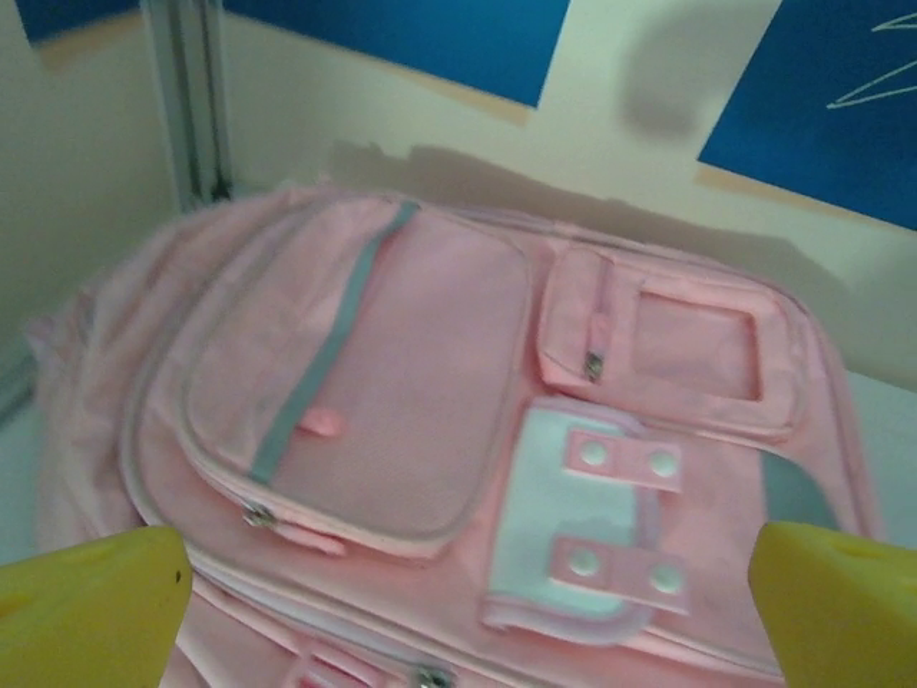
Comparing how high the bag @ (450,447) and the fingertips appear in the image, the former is higher.
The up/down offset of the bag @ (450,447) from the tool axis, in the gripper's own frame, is 0.087 m down.
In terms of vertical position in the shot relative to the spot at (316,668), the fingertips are further up.
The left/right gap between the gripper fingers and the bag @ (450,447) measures 0.007 m left.
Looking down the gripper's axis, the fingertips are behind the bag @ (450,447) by 0.148 m.
